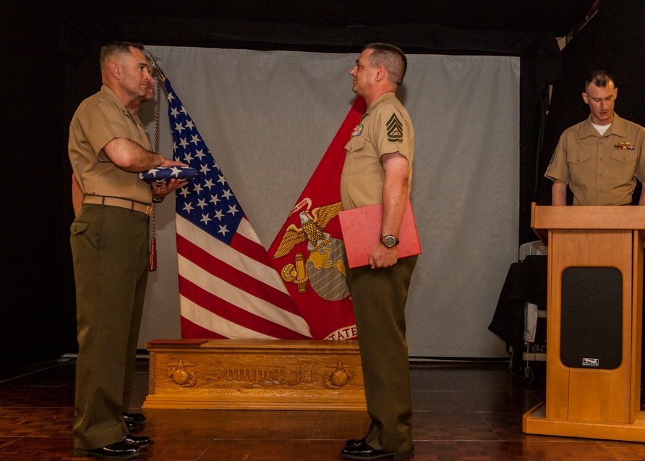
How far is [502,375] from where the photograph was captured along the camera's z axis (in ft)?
13.9

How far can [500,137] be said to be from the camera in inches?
192

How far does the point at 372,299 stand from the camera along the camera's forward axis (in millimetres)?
2313

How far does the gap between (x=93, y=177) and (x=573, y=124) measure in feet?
10.9

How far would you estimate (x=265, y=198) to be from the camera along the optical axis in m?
4.89

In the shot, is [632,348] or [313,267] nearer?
[632,348]

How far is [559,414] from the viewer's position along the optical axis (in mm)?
2703

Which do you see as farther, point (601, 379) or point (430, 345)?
point (430, 345)

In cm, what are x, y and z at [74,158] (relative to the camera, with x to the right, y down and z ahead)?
(-96, -28, 249)

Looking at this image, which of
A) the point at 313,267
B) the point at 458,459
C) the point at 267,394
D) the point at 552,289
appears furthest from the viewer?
the point at 313,267

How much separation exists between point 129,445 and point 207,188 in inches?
74.7

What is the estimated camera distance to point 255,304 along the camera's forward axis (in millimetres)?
3762

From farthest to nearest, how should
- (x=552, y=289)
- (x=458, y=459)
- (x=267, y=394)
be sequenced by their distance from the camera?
(x=267, y=394)
(x=552, y=289)
(x=458, y=459)

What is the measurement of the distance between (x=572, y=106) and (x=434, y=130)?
3.28 ft

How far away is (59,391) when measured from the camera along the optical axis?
3643 millimetres

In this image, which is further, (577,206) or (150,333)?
(150,333)

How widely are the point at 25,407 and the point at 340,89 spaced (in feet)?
10.1

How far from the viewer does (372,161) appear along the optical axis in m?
2.38

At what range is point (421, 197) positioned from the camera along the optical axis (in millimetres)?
4872

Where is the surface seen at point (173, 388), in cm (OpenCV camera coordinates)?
(-78, 83, 333)

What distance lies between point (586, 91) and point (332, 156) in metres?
1.95

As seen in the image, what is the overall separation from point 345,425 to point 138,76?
1.75m

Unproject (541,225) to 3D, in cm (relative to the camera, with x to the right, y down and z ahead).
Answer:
(95, -2, 273)
